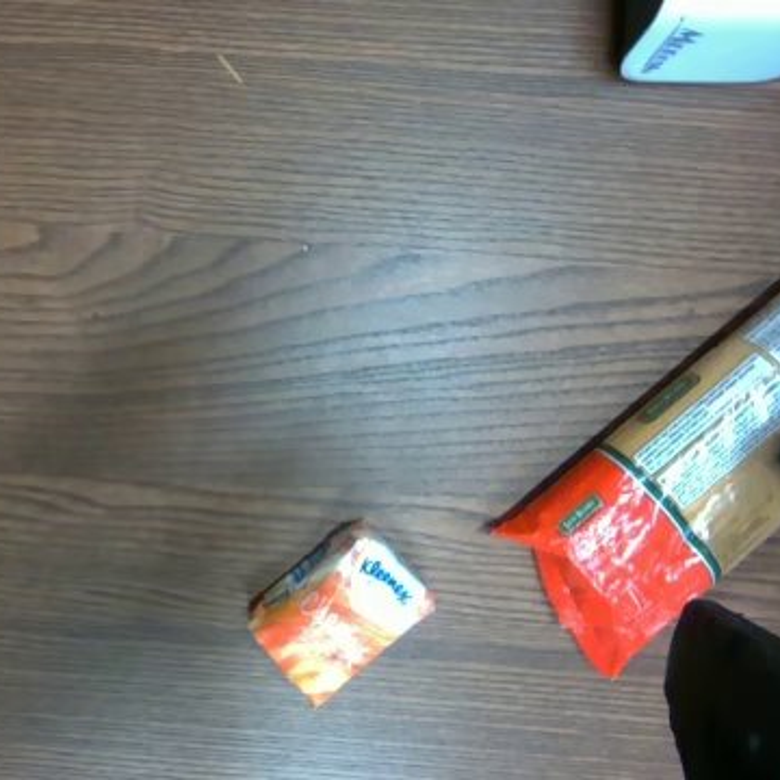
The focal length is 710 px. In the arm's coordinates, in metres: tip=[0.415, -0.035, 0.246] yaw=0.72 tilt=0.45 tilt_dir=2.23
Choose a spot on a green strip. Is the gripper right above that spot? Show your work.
Green strip: pixel (612, 453)
Spot straight below the gripper: (266, 459)
Gap right in the image ≈ 0.162 m
Gap up in the image ≈ 0.007 m
Image right, in the arm's axes = (cos(yaw), sin(yaw)) = (cos(0.72), sin(0.72)) = (0.752, 0.659)
Image up, in the arm's axes = (-sin(yaw), cos(yaw)) = (-0.659, 0.752)
Move = gap right · image right + gap up · image up = 0.162 · (0.752, 0.659) + 0.007 · (-0.659, 0.752) = (0.117, 0.112) m
Goal = tip + move = (0.415, -0.035) + (0.117, 0.112) = (0.532, 0.077) m
Distance to move = √(0.117² + 0.112²) = 0.162 m
Lined up (within 0.02 m)? 0.162 ≥ 0.02, so no
